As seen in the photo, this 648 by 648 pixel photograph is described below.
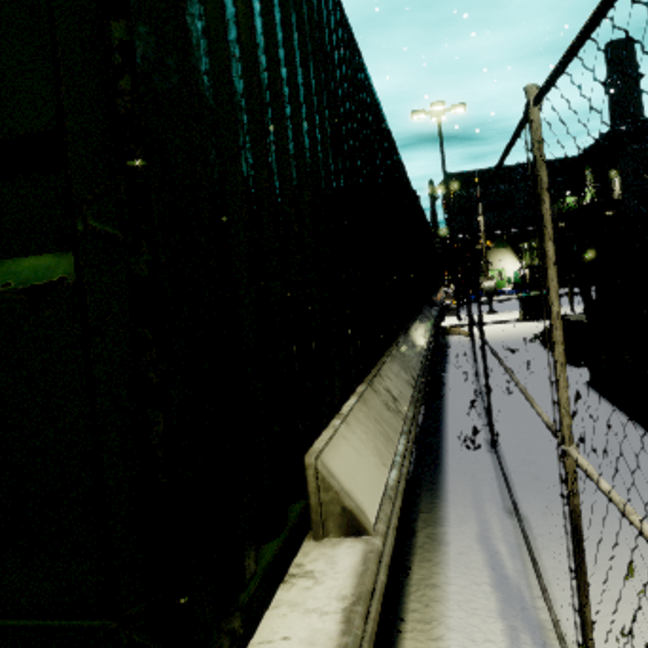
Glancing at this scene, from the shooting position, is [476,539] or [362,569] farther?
[476,539]

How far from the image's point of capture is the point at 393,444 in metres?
2.71

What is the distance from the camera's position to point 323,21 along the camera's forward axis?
3160 mm

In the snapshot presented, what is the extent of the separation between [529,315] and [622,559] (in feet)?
73.7

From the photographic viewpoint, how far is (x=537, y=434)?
8.62 m

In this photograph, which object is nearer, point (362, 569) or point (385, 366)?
point (362, 569)

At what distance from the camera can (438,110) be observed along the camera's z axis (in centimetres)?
2706

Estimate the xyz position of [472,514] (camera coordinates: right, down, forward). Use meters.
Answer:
(1.39, 1.75, 5.72)

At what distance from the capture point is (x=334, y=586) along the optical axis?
5.17 feet

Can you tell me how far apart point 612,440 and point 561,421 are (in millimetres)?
6000

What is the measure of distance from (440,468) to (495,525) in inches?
60.2

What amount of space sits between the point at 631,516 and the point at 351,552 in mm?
947

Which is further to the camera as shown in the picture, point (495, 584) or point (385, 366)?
point (495, 584)

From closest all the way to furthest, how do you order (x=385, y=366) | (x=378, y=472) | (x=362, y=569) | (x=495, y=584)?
(x=362, y=569) < (x=378, y=472) < (x=385, y=366) < (x=495, y=584)

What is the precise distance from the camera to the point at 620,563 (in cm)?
478

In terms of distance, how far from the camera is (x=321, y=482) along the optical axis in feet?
6.13

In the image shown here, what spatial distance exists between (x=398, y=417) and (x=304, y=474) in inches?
50.5

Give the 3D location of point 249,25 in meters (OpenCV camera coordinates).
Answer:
(-0.23, -0.92, 1.82)

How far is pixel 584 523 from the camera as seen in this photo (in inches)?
218

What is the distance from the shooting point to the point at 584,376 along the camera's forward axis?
41.5 feet

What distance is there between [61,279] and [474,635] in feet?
11.9

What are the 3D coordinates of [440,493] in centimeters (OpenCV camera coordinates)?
(118, 169, 621)

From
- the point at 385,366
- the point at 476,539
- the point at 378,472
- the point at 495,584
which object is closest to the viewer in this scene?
the point at 378,472
